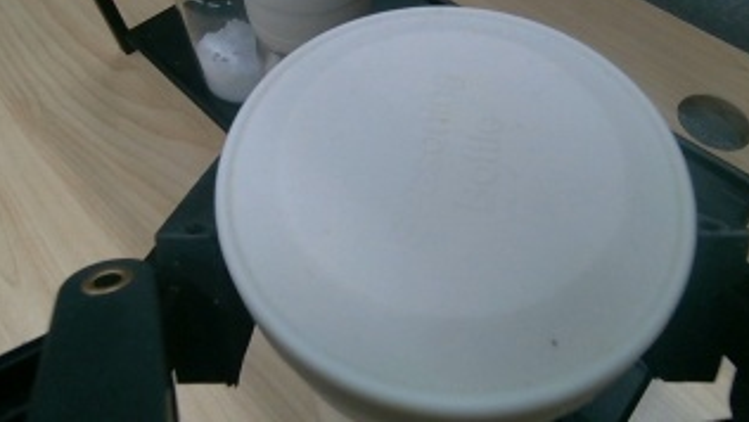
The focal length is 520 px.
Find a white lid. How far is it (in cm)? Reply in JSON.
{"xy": [456, 205], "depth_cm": 7.0}
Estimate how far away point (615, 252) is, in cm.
6.6
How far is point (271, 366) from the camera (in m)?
0.26
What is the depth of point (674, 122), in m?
0.36
